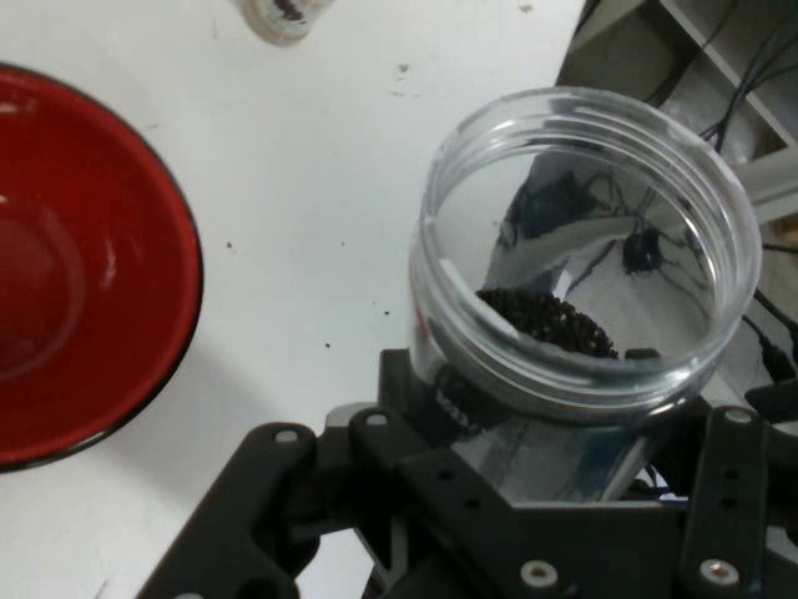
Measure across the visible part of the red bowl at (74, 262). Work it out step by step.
Physical size ~ 13.3 cm
Edges: (102, 105), (102, 439)
Apparent size = 439 - 105 = 334 px
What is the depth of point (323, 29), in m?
0.45
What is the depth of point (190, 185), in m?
0.38
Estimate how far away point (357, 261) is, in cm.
42.8
